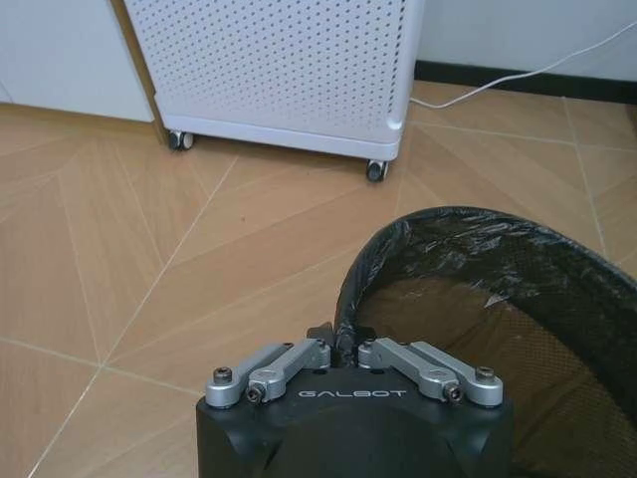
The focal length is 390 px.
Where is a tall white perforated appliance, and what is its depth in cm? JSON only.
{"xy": [297, 74], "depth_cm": 74.1}
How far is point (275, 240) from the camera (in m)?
0.773
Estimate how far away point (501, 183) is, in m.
0.872
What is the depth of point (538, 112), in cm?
105.6
